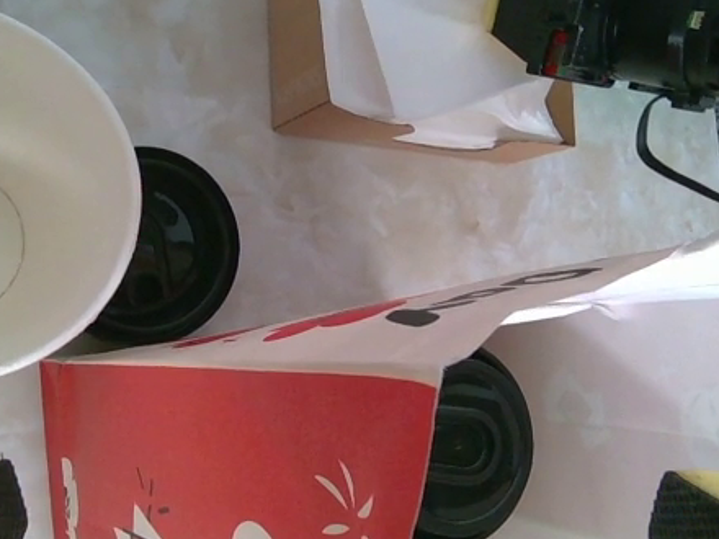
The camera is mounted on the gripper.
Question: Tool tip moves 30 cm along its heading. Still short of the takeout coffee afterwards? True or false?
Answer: false

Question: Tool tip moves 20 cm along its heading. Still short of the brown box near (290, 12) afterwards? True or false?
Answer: true

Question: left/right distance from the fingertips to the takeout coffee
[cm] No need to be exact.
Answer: About 6 cm right, I think.

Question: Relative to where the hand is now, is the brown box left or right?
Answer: My answer: left.

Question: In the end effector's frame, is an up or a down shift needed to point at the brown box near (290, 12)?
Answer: It's up in the gripper's frame.

